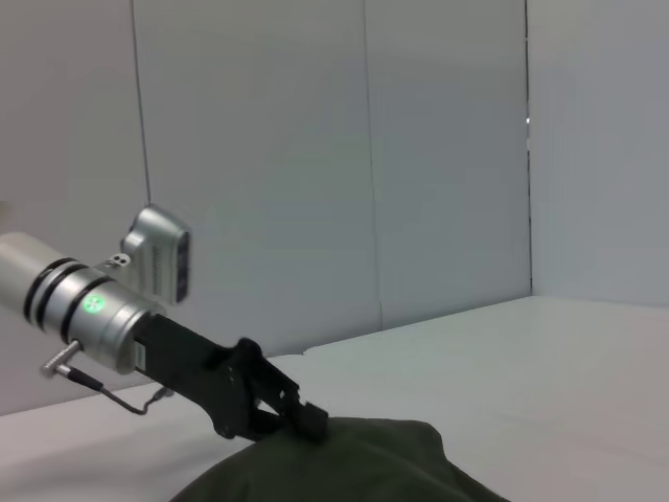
depth excess of point x=404, y=202 over point x=280, y=406	0.665 meters
depth excess of point x=370, y=26 over point x=522, y=405	0.381 meters
depth excess of point x=516, y=89 over point x=364, y=149	0.211 meters
point x=508, y=154 camera depth	1.276 meters
Distance (point x=370, y=26, point x=522, y=405)	0.673 meters
spatial distance point x=280, y=406 to point x=508, y=154	0.951 meters
